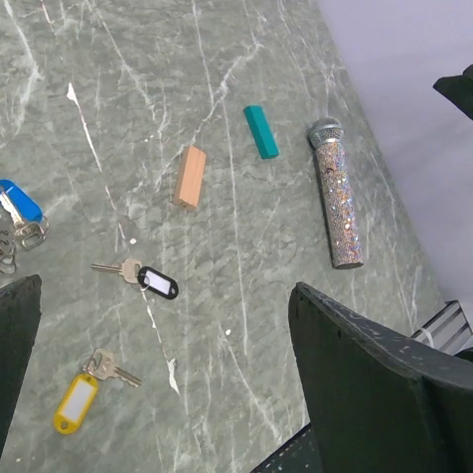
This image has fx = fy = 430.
Which way should the black-tagged key at x=154, y=281 slide to reach the farther side edge of the photo, left or right?
Right
A graduated filter darkens the photo progressively toward its top edge. Which of the tan wooden block at x=192, y=169 or the black-tagged key at x=154, y=281 gets darkened more?
The tan wooden block
